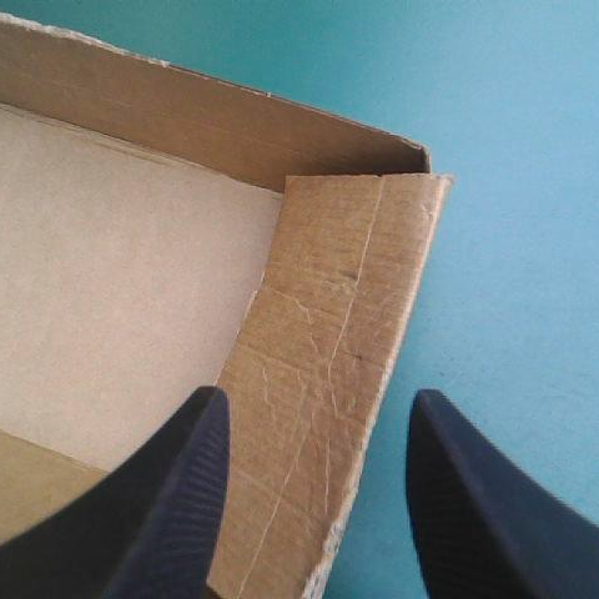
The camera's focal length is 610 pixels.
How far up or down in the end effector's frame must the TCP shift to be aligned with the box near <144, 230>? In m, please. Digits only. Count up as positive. -0.027
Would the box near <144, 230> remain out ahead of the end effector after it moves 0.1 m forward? Yes
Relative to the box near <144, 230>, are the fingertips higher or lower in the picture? Lower
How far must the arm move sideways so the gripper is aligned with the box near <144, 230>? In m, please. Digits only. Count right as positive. -0.095
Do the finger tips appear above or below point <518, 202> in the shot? Below
